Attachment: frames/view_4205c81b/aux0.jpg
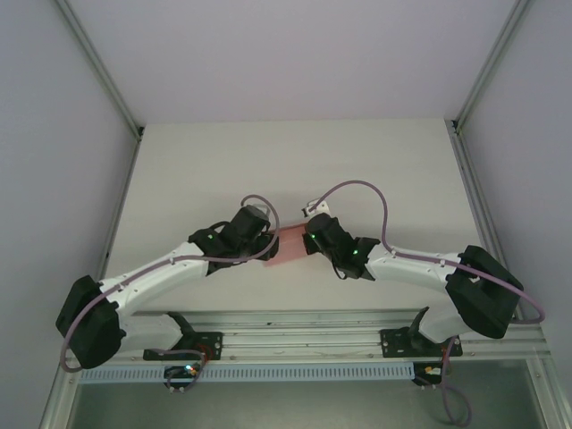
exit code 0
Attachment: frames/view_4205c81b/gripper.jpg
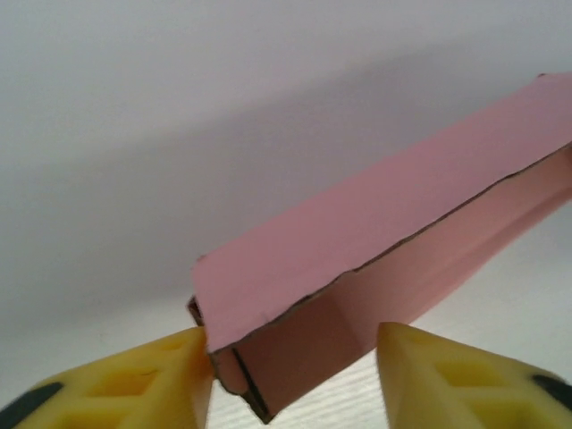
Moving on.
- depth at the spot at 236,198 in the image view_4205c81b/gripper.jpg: 201 millimeters
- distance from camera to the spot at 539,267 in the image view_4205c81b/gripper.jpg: 234 millimeters
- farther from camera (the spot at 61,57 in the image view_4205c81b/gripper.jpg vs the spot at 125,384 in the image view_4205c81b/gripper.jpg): The spot at 61,57 in the image view_4205c81b/gripper.jpg
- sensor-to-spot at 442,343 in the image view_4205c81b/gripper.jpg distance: 76 millimeters
